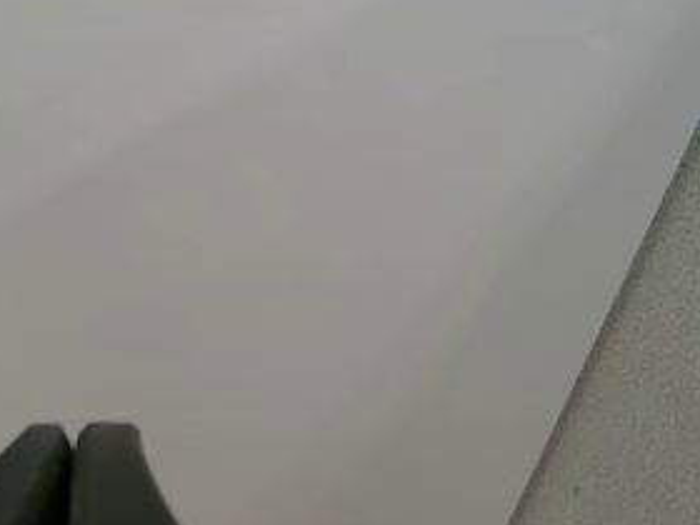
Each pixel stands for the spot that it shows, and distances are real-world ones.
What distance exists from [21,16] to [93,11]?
0.084 ft

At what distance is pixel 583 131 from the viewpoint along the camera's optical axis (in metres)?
0.46

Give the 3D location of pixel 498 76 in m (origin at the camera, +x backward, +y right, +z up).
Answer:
(-0.421, 0.061, 0.079)

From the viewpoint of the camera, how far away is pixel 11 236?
36.2 cm

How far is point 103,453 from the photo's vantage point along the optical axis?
0.352ft

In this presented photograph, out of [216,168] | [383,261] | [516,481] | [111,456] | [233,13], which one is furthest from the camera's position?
[516,481]

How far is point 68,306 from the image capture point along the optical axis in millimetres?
392

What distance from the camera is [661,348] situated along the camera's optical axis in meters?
0.52

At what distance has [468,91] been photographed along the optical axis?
41.8cm

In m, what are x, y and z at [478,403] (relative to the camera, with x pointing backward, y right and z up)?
(-0.540, 0.066, -0.075)

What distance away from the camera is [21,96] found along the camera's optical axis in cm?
33.2

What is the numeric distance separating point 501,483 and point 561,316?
12.1 cm

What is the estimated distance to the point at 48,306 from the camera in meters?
0.39

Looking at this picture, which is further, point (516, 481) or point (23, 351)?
point (516, 481)

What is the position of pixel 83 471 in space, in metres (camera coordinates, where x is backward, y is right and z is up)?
(-0.102, -0.029, -0.022)

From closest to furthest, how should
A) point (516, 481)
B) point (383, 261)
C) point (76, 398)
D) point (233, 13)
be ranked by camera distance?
point (233, 13), point (76, 398), point (383, 261), point (516, 481)

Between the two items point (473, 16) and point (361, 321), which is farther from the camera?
point (361, 321)

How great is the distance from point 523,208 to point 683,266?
0.09 metres

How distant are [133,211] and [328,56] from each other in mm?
98

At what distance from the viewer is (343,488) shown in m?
0.53

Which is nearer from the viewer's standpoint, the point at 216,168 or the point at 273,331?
the point at 216,168

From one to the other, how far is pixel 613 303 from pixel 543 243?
0.233 feet

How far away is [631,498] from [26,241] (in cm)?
34.4
